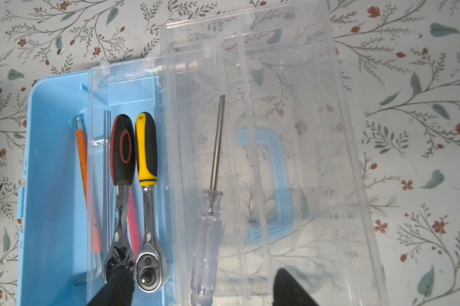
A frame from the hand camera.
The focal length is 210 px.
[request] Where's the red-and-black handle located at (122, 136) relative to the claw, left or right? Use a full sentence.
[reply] To reach the red-and-black handle located at (122, 136), the hand has to go left.
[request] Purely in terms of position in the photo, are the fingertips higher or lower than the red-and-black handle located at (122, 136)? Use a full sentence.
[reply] In the photo, the fingertips appear lower than the red-and-black handle located at (122, 136).
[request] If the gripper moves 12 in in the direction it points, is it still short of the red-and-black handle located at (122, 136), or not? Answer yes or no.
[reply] No.
